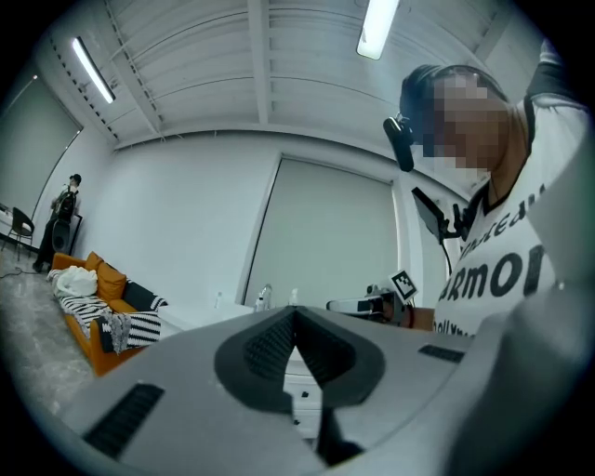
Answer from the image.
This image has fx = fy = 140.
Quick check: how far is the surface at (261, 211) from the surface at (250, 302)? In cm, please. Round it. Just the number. 85
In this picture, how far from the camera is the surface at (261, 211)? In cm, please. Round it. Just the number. 136
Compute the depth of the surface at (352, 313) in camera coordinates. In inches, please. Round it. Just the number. 9
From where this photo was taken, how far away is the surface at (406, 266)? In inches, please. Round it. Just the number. 54
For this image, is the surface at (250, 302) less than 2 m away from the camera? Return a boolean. true
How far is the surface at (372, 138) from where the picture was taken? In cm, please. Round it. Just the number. 141
